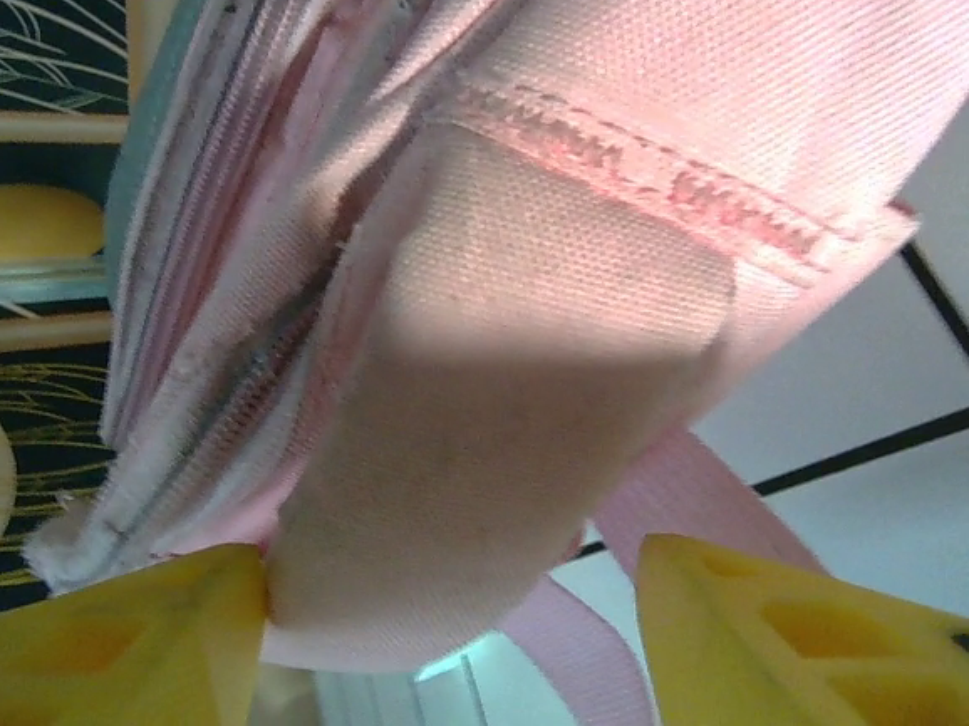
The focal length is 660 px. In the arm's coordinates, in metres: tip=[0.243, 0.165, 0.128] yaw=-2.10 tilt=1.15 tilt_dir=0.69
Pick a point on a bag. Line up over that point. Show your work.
Bag: at (475, 197)
Where the gripper would land: (446, 575)
Error right in the image ≈ 0.014 m
Error up in the image ≈ 0.052 m
Image right, in the arm's axes = (cos(yaw), sin(yaw)) = (cos(-2.10), sin(-2.10)) = (-0.505, -0.863)
Image up, in the arm's axes = (-sin(yaw), cos(yaw)) = (0.863, -0.505)
Move = error right · image right + error up · image up = 0.014 · (-0.505, -0.863) + 0.052 · (0.863, -0.505) = (0.038, -0.038) m
Goal = tip + move = (0.243, 0.165) + (0.038, -0.038) = (0.281, 0.127) m
Length of the move = √(0.038² + (-0.038)²) = 0.054 m
Already lined up (within 0.02 m)? 0.054 ≥ 0.02, so no
